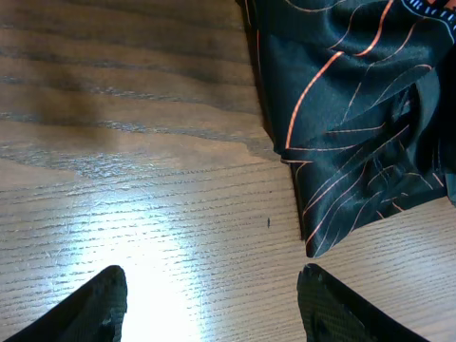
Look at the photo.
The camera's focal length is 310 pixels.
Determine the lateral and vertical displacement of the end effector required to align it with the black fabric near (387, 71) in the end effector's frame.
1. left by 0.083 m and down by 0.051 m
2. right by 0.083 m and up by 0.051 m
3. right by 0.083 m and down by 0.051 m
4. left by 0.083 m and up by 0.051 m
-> 2
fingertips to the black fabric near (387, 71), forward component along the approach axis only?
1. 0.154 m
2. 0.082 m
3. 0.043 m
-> 2
